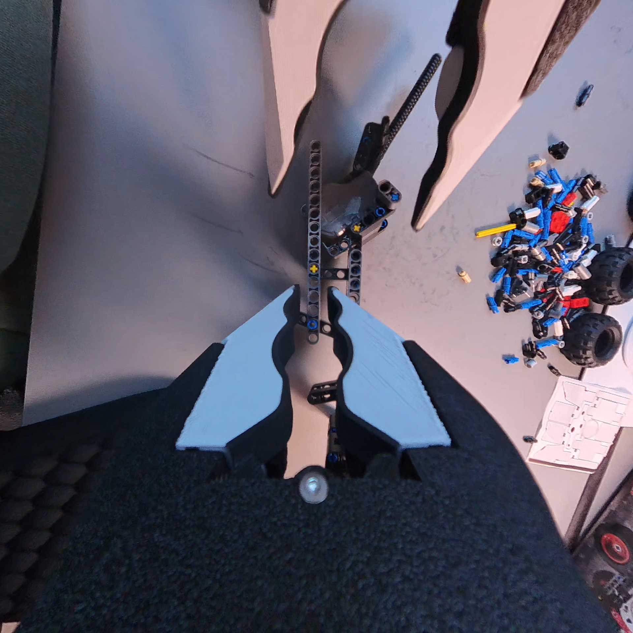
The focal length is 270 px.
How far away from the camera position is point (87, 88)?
0.14 m

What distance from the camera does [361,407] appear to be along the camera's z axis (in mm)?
72

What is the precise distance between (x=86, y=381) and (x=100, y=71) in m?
0.18

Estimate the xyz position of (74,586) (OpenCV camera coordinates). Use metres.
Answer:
(-0.039, 0.043, 0.043)

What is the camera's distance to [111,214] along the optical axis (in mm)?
156

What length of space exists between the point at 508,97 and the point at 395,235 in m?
0.11

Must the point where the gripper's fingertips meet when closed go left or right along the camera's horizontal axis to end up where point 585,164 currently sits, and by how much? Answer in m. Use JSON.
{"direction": "right", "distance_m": 0.247}

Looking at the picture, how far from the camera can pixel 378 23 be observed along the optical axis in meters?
0.17

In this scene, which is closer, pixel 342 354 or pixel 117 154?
pixel 342 354

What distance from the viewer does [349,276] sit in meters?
0.15

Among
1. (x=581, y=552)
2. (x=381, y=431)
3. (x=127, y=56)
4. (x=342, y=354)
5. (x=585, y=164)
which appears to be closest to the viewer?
(x=381, y=431)

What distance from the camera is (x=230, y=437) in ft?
0.21

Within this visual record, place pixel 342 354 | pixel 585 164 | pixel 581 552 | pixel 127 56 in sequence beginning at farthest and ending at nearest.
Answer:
pixel 581 552, pixel 585 164, pixel 127 56, pixel 342 354

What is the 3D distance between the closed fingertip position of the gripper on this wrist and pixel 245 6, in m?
0.17

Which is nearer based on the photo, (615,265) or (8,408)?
(8,408)

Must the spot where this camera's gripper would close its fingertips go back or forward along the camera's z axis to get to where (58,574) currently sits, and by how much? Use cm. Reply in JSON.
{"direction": "back", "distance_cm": 10.8}

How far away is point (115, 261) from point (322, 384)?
14.8 centimetres

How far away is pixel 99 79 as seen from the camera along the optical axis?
0.470 ft

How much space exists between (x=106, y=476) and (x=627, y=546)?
1.876 feet

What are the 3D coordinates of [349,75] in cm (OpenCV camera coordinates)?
(2.2, -16.0, 17.6)

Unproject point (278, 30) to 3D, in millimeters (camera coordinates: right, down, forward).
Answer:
(-13, -98, 91)

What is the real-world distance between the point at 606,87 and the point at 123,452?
416mm

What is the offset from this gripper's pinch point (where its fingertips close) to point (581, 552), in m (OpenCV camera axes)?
(0.355, 0.330, 0.203)

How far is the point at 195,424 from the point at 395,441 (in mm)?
50

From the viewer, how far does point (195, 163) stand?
163 millimetres

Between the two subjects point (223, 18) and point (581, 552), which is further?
point (581, 552)

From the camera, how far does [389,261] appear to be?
211mm
